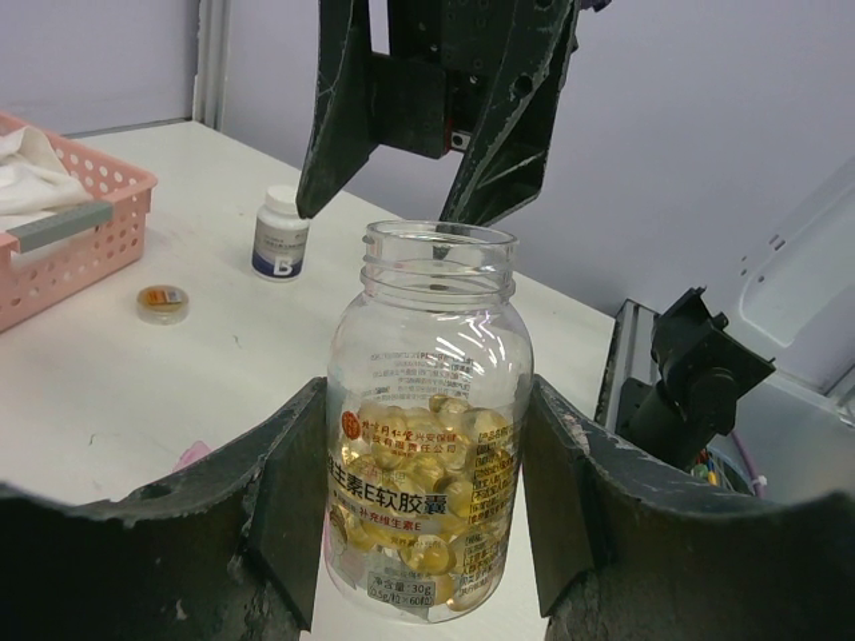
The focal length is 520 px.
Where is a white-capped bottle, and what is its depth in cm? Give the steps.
Position in the image: (281, 230)
Endpoints: (276, 281), (287, 185)
Apparent size = √((287 - 276)² + (281 - 185)²) = 97 px
Physical size ≈ 9.4 cm
Distance = focal length × physical size / apparent size = 520 × 9.4 / 97 = 50.4 cm
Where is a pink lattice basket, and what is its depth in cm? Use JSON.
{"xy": [96, 253], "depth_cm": 42.8}
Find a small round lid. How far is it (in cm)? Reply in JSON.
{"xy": [281, 199], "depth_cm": 48.5}
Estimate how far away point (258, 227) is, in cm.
49.9
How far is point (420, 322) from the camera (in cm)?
10.9
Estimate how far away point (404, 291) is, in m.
0.109
